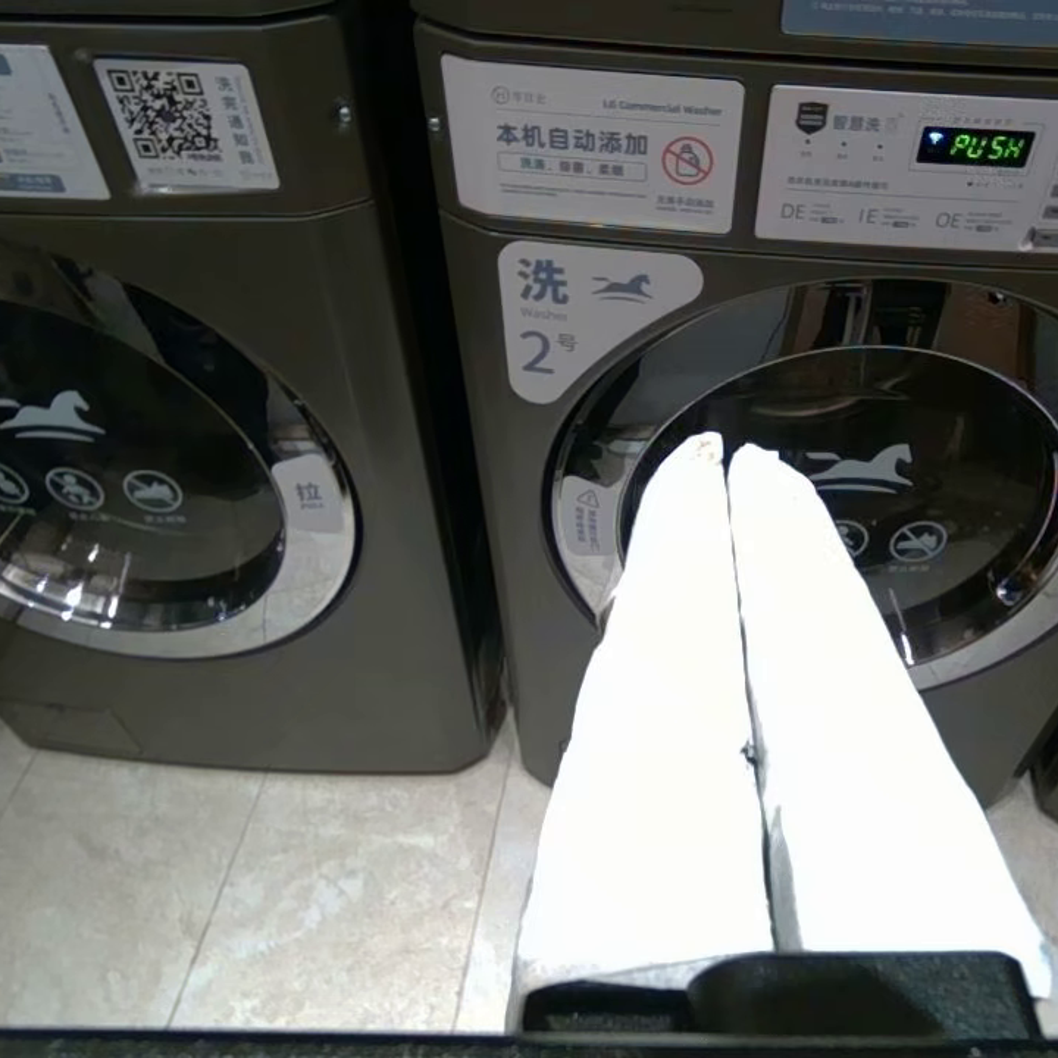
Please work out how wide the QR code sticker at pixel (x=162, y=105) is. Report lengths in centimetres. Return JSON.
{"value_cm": 6.2}
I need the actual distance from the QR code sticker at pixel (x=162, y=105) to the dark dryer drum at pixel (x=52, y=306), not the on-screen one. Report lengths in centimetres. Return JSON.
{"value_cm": 22.3}
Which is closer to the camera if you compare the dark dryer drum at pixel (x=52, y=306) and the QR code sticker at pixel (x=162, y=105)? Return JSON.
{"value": "QR code sticker"}
